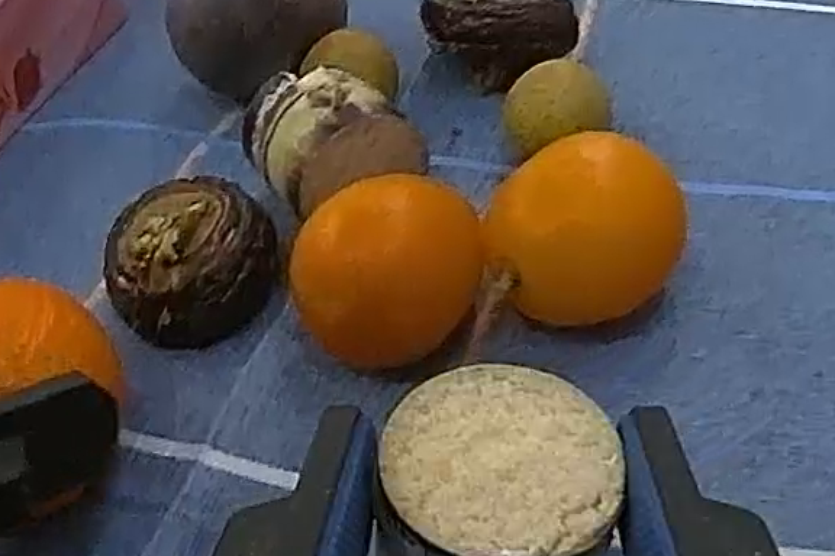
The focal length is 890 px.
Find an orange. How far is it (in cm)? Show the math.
Pixel: (392, 254)
Edge pixels: (322, 345), (452, 188)
Size in the image = √((452 - 322)² + (345 - 188)²) = 204 px
True size ≈ 3.7 cm
Depth = focal length · true size / size in the image = 890 · 3.7 / 204 = 16.1 cm
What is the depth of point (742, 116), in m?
0.22
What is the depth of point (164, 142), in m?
0.23
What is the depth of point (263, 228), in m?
0.18
